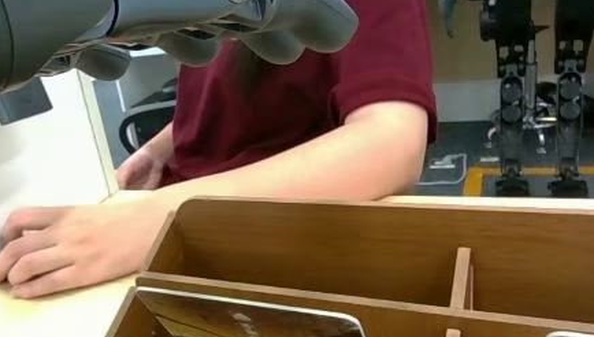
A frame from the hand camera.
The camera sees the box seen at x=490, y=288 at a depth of 18 cm.
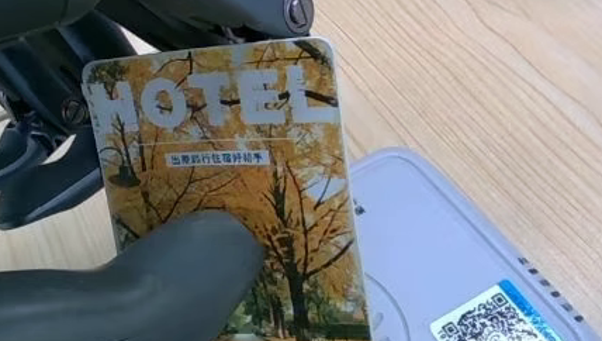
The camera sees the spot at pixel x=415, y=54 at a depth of 25 cm.
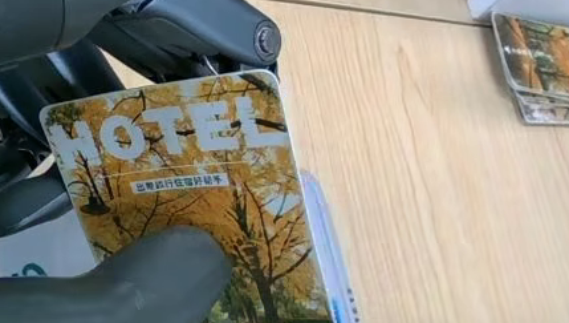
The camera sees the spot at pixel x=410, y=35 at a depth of 34 cm.
